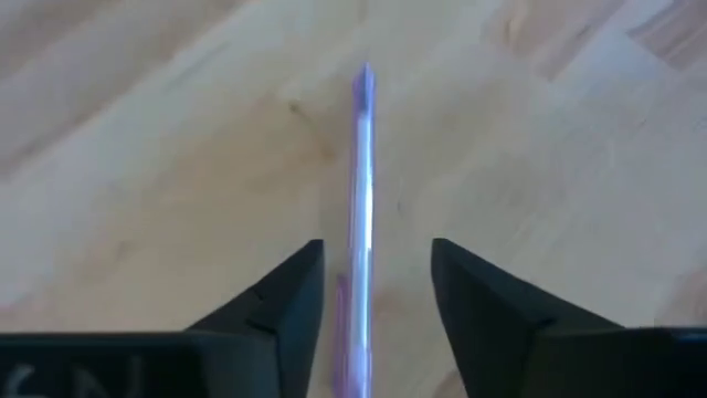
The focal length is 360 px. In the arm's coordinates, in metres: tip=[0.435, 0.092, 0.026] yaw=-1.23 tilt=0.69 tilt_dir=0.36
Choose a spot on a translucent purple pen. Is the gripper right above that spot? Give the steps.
Translucent purple pen: pixel (355, 285)
Where the gripper would land: (380, 271)
Error right in the image ≈ -0.009 m
Error up in the image ≈ -0.005 m
Image right, in the arm's axes = (cos(yaw), sin(yaw)) = (cos(-1.23), sin(-1.23)) = (0.334, -0.942)
Image up, in the arm's axes = (-sin(yaw), cos(yaw)) = (0.942, 0.334)
Move = error right * image right + error up * image up = -0.009 * (0.334, -0.942) + (-0.005) * (0.942, 0.334) = (-0.008, 0.007) m
Target = tip + move = (0.435, 0.092) + (-0.008, 0.007) = (0.427, 0.099) m
Distance to move = sqrt((-0.008)^2 + 0.007^2) = 0.011 m
Lined up (within 0.02 m)? 0.011 < 0.02, so yes
